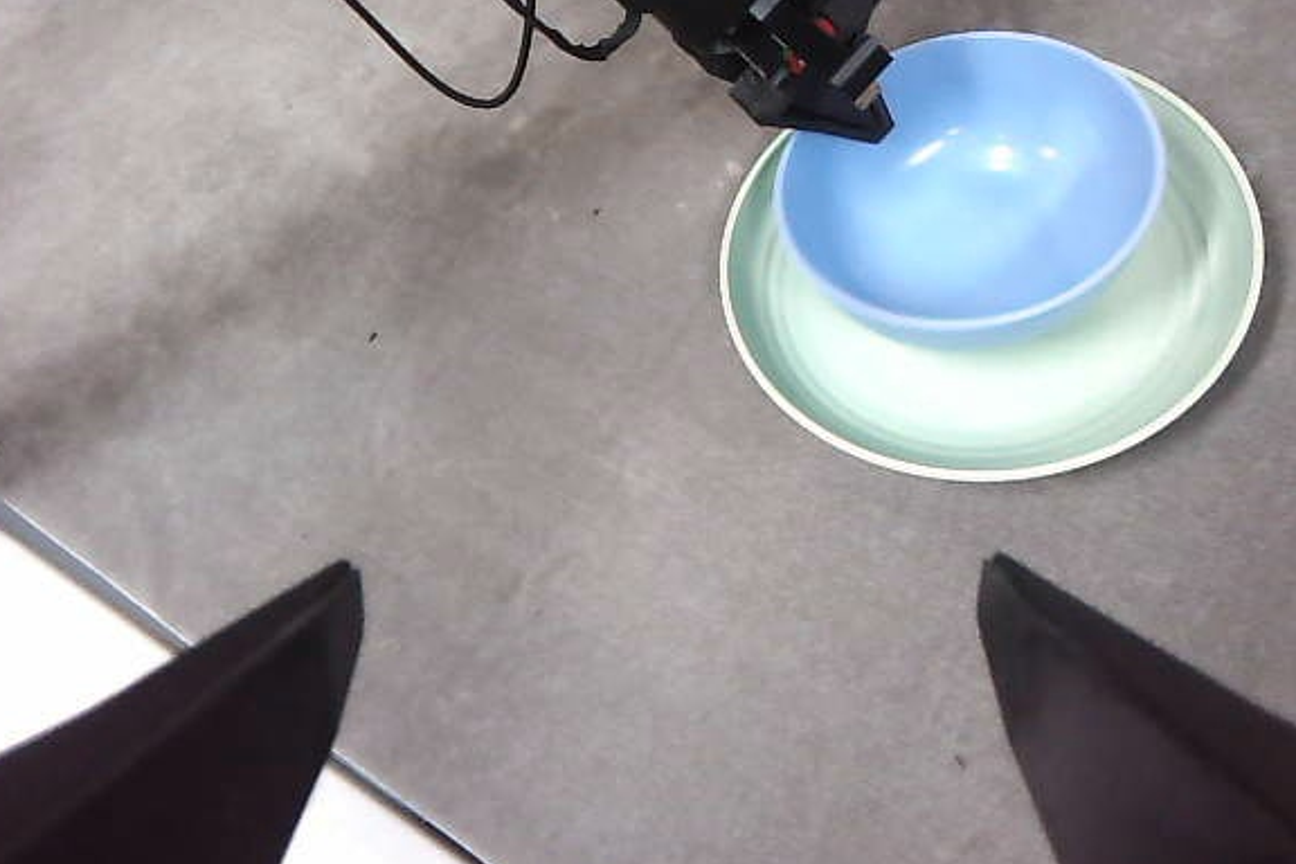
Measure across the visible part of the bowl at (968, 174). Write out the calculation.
Real size ≈ 13.1 cm
Edges: (840, 303), (1119, 75)
Size in pixels = √((1119 - 840)² + (303 - 75)²) = 360 px
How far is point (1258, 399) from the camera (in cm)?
36.2
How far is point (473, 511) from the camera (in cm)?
42.3
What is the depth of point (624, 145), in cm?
49.8
